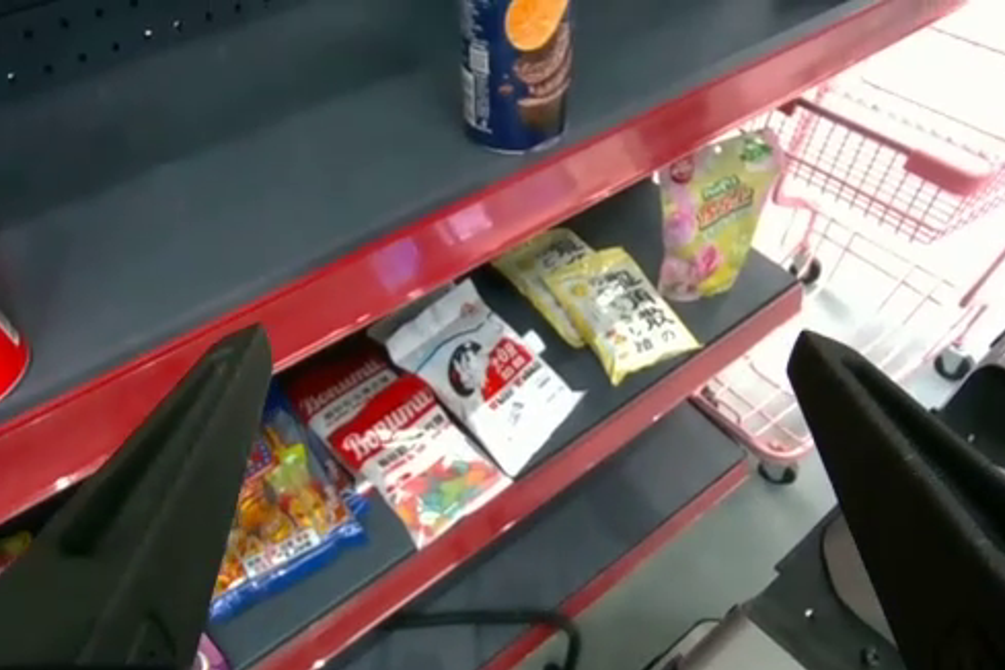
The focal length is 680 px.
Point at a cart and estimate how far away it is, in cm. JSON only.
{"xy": [934, 163], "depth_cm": 74.9}
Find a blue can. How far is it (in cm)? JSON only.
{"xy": [500, 120], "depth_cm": 40.3}
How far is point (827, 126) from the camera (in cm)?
82.9
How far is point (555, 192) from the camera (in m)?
0.420
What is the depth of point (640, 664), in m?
1.079
